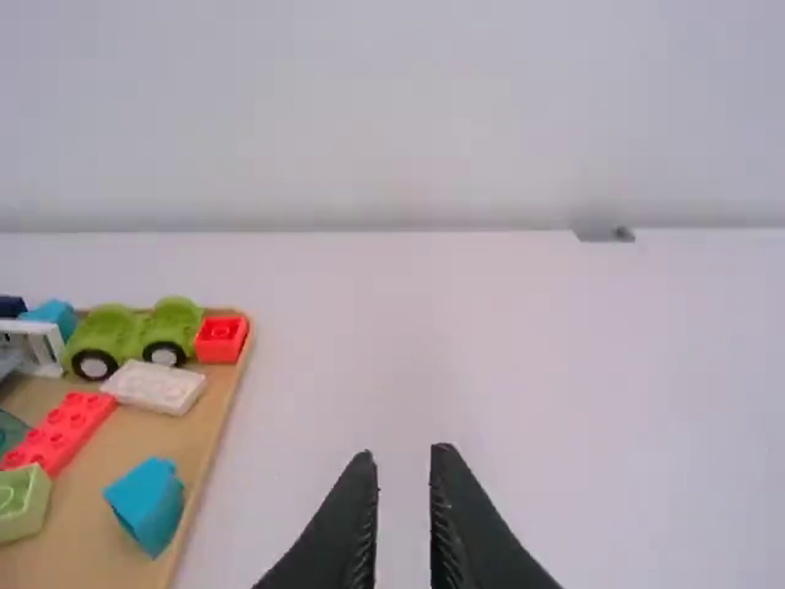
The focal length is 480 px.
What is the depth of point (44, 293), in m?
0.448
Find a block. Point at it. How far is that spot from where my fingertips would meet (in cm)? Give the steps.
Where the fingertips would meet: at (405, 473), depth ~ 9.5 cm
Block: at (145, 500), depth ~ 24.2 cm
Forward = object depth - fingertip depth = 24.2 - 9.5 = 14.7 cm
Right of the fingertips ~ -13.2 cm
Down from the fingertips ~ 6.8 cm
Straight-line distance = sqrt(forward**2 + right**2 + down**2) = sqrt(14.7**2 + (-13.2)**2 + 6.8**2) = 20.9 cm
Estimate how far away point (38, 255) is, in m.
0.506
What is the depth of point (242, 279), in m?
0.470
